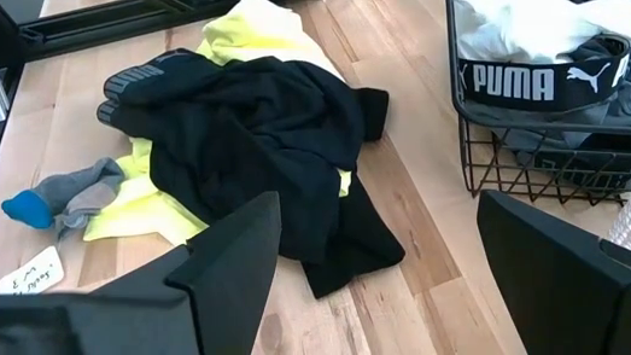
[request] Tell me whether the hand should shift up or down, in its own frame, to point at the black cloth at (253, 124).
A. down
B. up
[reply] A. down
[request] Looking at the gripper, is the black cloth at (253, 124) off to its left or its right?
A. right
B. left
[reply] B. left
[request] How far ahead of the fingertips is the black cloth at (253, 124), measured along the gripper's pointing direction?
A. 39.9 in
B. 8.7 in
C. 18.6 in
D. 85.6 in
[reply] B. 8.7 in
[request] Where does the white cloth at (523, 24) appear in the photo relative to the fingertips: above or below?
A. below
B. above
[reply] B. above
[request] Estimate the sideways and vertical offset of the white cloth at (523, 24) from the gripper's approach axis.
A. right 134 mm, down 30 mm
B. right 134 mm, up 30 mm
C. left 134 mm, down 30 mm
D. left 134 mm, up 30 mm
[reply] B. right 134 mm, up 30 mm
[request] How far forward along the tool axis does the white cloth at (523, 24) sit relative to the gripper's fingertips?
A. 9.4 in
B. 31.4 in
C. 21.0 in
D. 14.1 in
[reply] A. 9.4 in
